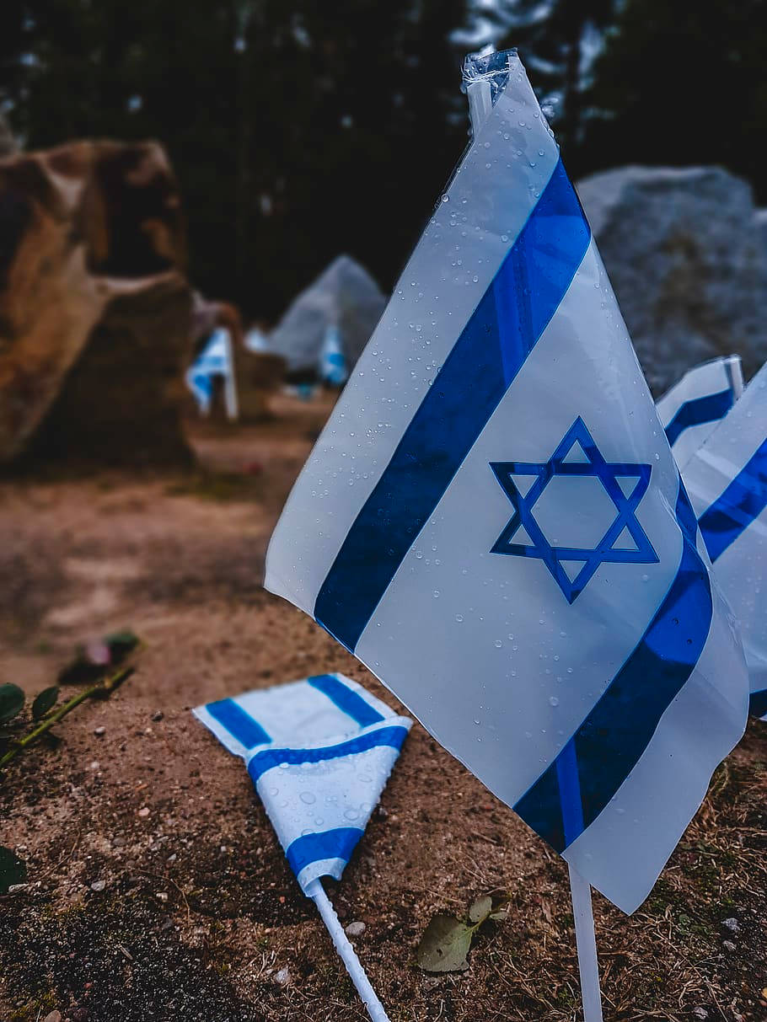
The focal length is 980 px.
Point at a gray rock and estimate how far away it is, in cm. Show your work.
Position in the image: (327, 310)
Opposite edges: (283, 356), (372, 278)
Size in the image = sqrt((372 - 283)**2 + (356 - 278)**2) = 118 px
Real size ~ 45.0 cm
Distance = focal length * real size / size in the image = 980 * 45.0 / 118 = 373.7 cm
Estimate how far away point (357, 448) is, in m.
0.384
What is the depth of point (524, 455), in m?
0.370
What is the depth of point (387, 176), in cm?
467.0
